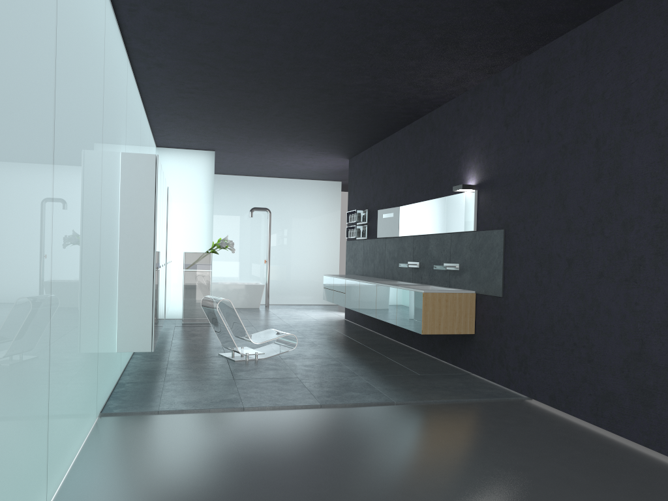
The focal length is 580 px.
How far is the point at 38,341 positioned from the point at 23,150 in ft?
3.31

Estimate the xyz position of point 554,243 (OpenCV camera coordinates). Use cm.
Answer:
(225, -20, 592)

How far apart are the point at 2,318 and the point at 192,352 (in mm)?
6286

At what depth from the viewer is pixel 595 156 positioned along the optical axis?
17.6ft

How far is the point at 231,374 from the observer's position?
7136mm

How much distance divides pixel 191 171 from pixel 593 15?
30.6ft

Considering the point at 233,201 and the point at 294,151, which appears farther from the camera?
the point at 233,201

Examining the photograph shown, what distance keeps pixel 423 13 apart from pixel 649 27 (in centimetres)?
192

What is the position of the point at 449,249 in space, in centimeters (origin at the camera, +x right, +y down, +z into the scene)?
(165, -19, 825)

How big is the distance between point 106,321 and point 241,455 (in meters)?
2.11

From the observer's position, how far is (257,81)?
769cm

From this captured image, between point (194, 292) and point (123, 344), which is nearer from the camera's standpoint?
point (123, 344)

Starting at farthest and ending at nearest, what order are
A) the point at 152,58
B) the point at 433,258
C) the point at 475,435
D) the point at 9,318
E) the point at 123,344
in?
1. the point at 433,258
2. the point at 152,58
3. the point at 123,344
4. the point at 475,435
5. the point at 9,318

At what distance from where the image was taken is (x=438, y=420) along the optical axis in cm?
540

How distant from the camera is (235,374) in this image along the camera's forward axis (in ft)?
23.3

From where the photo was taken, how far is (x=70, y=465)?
397cm

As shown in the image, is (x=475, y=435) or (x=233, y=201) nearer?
(x=475, y=435)

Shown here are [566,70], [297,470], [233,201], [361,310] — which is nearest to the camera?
[297,470]

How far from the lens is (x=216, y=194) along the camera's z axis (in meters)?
16.7

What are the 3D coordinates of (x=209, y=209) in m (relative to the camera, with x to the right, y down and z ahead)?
(-2.80, -1.21, 12.94)

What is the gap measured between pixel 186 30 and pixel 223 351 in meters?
4.64

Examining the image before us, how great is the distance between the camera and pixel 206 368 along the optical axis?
24.3 ft

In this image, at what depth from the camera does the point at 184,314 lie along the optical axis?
12.1 m
